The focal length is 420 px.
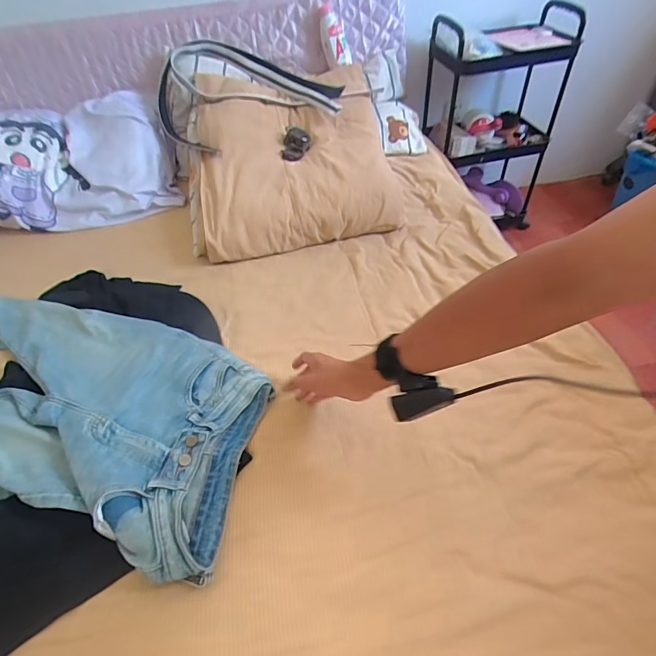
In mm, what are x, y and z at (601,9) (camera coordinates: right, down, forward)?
(724, -844, 1116)

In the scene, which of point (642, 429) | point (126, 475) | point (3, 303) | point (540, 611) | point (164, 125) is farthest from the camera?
point (164, 125)

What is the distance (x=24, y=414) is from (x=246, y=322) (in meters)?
0.359

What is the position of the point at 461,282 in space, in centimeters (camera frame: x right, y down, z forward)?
(25.8, -8.8, 81.3)

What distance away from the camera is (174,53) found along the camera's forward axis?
3.458ft

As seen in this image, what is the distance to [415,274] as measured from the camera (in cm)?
84.5

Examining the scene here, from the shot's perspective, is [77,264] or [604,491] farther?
[77,264]

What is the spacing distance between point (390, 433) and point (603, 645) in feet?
1.032

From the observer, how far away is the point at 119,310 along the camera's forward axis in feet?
2.535

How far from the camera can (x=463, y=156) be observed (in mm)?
1289

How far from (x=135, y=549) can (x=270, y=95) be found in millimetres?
1027

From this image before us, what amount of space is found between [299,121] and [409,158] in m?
0.299

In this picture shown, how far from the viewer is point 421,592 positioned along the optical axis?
47.2 centimetres

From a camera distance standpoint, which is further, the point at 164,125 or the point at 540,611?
the point at 164,125

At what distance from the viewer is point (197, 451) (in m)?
0.581

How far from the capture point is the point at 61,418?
0.600 m

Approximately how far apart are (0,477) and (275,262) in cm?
56.2

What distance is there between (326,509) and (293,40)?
1186mm

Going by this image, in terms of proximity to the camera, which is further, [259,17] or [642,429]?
[259,17]

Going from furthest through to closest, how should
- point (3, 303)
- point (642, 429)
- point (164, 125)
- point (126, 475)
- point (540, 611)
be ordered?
point (164, 125)
point (3, 303)
point (642, 429)
point (126, 475)
point (540, 611)

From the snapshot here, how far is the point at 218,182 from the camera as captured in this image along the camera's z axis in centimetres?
90.9

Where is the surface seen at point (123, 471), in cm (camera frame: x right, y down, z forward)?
(-25.9, 18.2, 53.5)

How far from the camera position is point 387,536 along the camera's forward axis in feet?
1.685
